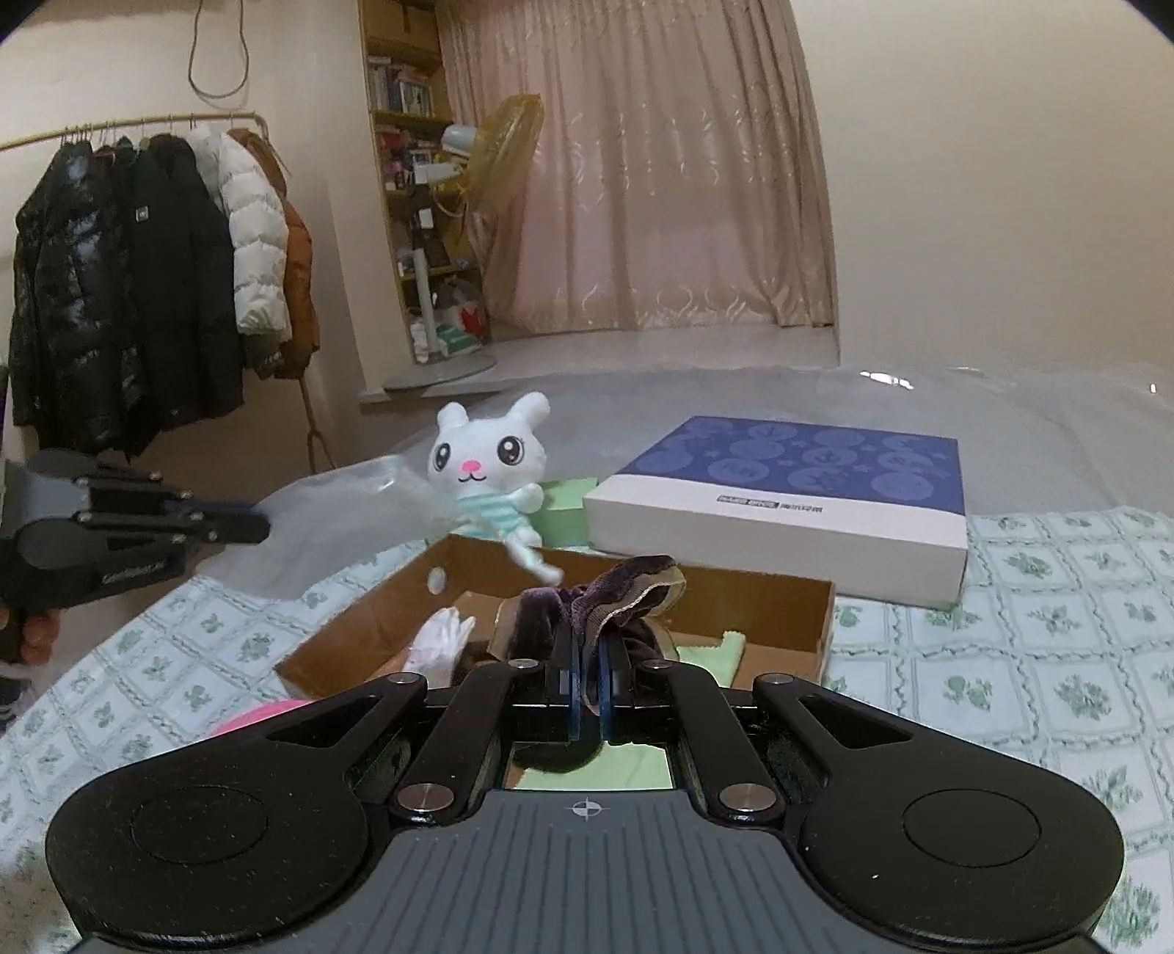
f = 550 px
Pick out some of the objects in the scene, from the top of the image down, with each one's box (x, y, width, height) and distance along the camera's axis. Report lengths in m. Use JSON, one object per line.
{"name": "pink curtain", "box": [437, 0, 399, 333], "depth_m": 1.731}
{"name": "electric fan", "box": [384, 94, 160, 298], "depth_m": 1.436}
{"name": "white puffer jacket", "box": [186, 124, 105, 218], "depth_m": 0.865}
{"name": "black jacket", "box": [135, 134, 109, 284], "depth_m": 0.854}
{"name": "black jacket", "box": [98, 140, 102, 289], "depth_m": 0.740}
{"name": "white plush toy", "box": [428, 392, 134, 193], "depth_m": 0.521}
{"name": "blue and white box", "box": [584, 417, 383, 191], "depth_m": 0.419}
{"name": "light green box", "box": [529, 478, 70, 70], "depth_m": 0.561}
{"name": "brown cardboard box", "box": [276, 536, 558, 162], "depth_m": 0.369}
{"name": "light green cloth", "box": [517, 632, 228, 159], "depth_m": 0.304}

